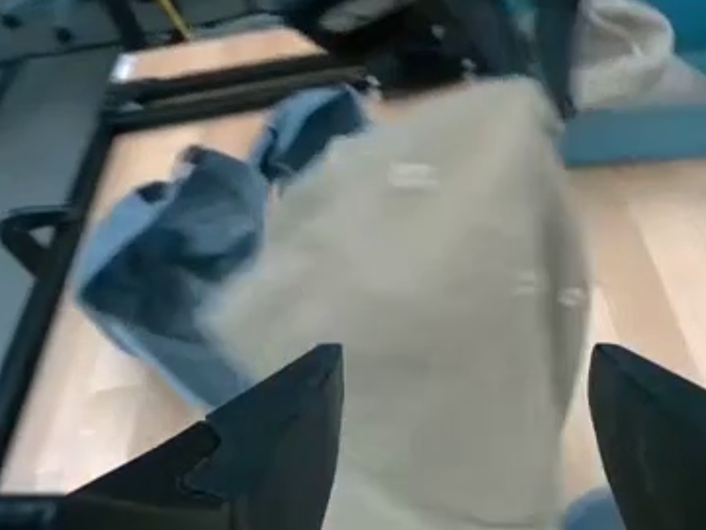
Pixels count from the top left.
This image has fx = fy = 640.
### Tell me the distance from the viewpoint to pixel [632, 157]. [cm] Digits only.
55.8

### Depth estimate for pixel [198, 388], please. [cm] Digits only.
48.7

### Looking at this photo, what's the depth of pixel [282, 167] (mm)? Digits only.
605

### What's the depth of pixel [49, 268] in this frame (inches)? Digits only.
24.6

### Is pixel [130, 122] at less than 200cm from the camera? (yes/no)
yes

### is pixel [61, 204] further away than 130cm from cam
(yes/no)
no

